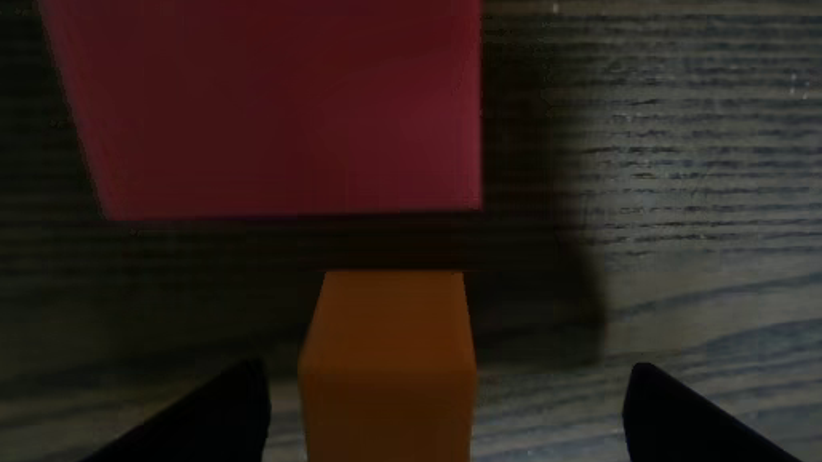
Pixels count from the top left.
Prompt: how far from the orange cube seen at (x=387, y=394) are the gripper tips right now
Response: 1.1 inches.

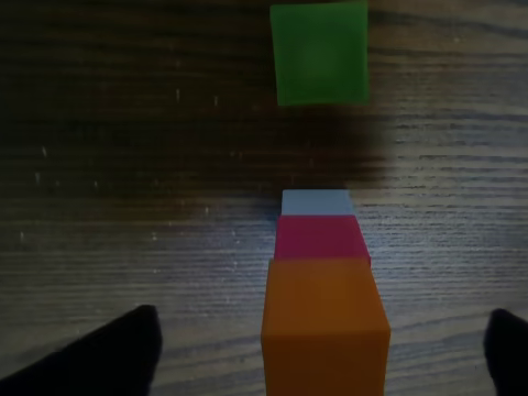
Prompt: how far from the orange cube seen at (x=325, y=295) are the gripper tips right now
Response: 0.9 inches.

